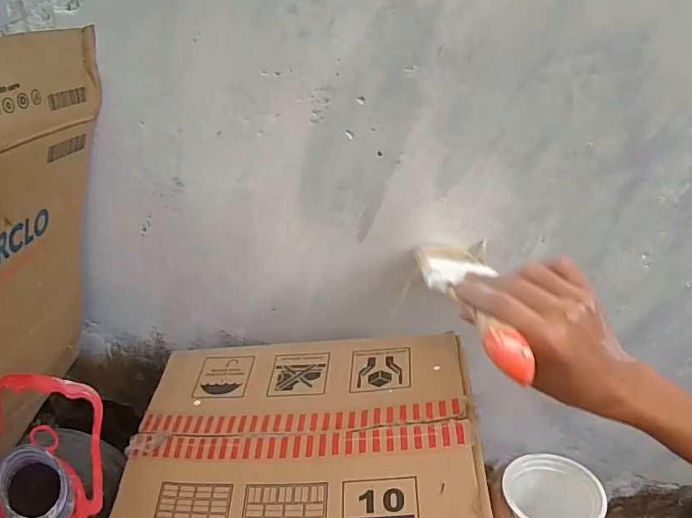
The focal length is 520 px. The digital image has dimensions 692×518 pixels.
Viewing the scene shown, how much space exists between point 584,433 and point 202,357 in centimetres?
49.4

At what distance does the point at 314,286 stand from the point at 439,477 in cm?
24.3

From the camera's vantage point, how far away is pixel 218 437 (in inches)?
14.85

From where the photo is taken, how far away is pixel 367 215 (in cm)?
45.5

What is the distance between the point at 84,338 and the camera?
58.1 cm

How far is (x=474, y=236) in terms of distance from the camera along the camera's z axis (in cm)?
45.0

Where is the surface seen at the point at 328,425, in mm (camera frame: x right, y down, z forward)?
(-17, 121, 369)

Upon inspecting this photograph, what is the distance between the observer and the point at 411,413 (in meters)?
0.363

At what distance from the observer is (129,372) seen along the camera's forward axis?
0.610 m

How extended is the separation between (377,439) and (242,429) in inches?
4.33

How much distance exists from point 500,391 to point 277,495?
1.186 ft

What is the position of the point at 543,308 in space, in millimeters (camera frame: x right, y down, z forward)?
(123, 30, 303)

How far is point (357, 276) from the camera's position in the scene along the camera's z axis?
492 mm

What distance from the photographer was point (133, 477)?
353 mm

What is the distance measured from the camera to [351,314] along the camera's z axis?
51.1 cm

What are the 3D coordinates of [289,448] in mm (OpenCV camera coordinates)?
(-47, 133, 354)
